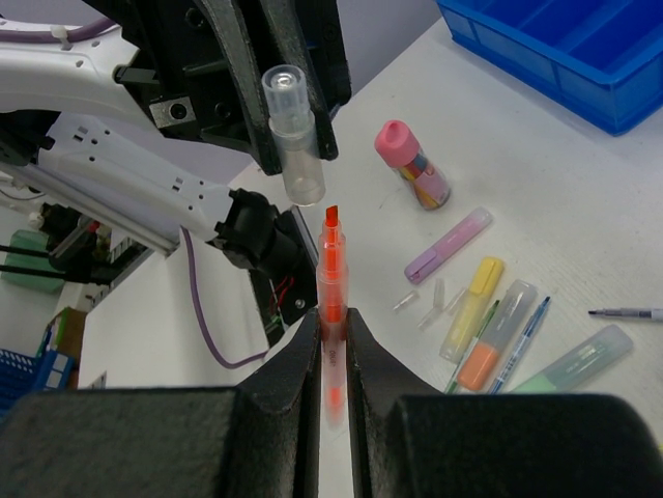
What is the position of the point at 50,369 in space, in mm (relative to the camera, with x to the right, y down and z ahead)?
(-1544, 610, 2146)

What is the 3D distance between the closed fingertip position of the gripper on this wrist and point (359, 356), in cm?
5.6

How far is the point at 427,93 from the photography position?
2.033ft

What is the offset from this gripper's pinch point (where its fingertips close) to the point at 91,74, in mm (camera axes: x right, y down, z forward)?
(-168, -142, 126)

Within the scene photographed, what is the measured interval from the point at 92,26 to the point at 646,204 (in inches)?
18.92

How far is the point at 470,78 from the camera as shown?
22.89 inches

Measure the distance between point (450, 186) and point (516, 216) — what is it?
10.0cm

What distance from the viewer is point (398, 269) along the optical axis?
507mm

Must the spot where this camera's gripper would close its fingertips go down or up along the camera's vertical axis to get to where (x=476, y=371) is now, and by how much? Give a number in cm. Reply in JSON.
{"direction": "down", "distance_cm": 9.2}

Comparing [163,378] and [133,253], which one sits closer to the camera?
[163,378]

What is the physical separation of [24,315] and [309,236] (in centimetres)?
270.0

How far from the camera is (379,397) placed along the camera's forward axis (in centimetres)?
6.8

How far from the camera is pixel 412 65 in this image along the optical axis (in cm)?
67.2

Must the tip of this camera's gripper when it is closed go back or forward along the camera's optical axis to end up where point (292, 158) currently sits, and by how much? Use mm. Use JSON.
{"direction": "back", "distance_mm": 59}

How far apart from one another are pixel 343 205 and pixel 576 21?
378 millimetres

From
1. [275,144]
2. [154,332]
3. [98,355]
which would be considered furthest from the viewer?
[98,355]

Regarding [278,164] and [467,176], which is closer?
[278,164]

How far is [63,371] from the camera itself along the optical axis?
2.177m

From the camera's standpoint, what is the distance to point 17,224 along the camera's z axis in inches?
96.23

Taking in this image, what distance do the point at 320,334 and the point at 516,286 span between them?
33.4cm

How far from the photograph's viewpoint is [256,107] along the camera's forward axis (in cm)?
9.1

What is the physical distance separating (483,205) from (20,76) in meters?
0.449

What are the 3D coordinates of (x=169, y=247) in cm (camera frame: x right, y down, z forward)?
(-35.2, -1.6, 84.0)

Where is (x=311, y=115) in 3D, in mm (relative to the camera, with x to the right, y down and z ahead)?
(-6, -30, 87)

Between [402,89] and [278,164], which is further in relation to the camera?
[402,89]

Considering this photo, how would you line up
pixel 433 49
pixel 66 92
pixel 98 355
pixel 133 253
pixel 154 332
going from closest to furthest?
pixel 66 92 → pixel 433 49 → pixel 154 332 → pixel 98 355 → pixel 133 253

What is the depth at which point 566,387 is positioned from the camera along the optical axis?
0.339m
